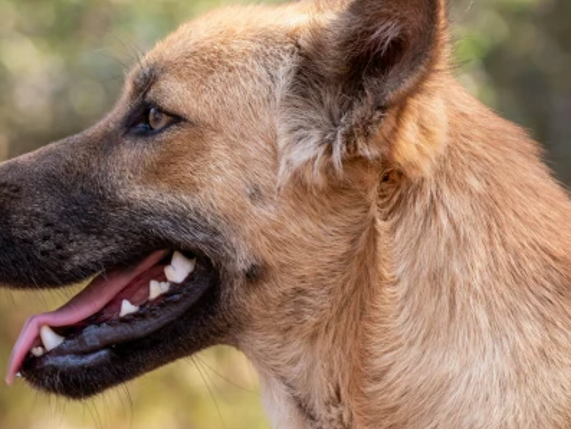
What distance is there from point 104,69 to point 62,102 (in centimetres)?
84

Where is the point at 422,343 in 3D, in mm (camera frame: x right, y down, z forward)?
(340, 322, 3147)

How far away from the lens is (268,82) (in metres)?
3.50

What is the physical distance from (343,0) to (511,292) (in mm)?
1044

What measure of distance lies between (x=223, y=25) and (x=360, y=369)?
1156 millimetres

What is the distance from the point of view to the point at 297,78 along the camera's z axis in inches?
136

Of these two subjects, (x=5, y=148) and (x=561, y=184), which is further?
(x=5, y=148)

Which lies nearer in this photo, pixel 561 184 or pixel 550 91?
pixel 561 184

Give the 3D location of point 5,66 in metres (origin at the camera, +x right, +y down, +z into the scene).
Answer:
(-2.42, -1.27, 10.64)

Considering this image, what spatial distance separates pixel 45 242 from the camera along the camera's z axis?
3.47m

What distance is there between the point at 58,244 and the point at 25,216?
0.13m

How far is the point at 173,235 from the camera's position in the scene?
11.2ft

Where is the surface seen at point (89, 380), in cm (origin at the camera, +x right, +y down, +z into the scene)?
(-55, 47, 346)

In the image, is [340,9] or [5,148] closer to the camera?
[340,9]

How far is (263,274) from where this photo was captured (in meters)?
3.38

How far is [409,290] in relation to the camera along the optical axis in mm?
3185

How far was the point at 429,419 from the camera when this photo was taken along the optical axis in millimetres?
3112

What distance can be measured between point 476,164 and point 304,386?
742 millimetres

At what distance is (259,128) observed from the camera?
136 inches

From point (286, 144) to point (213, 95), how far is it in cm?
29

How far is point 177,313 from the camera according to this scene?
345 centimetres
